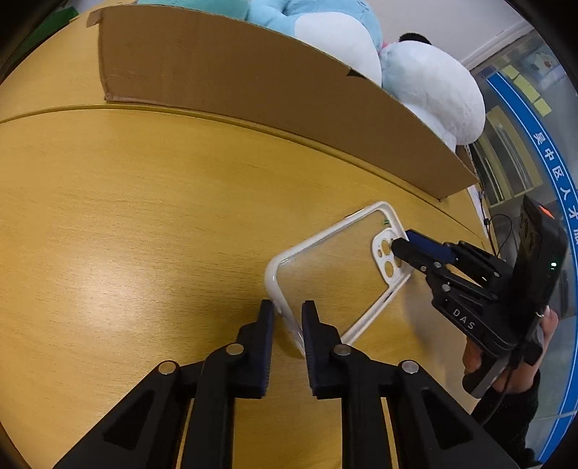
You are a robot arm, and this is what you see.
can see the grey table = No.
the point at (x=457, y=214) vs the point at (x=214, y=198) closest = point at (x=214, y=198)
